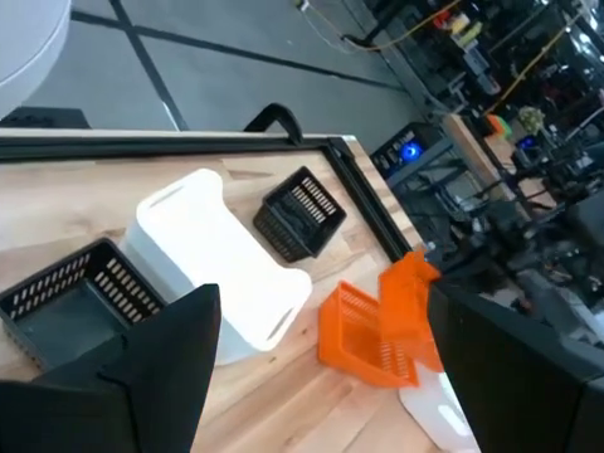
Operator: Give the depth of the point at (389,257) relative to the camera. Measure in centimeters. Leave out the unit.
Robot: 84.8
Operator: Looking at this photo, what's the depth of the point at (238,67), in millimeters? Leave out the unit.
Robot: 2698
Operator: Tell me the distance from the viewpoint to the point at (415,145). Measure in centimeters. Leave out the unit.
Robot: 289.9
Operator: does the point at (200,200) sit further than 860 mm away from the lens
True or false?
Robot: False.
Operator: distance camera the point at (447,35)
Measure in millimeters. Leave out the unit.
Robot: 4357
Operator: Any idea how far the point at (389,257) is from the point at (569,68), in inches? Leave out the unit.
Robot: 171.5
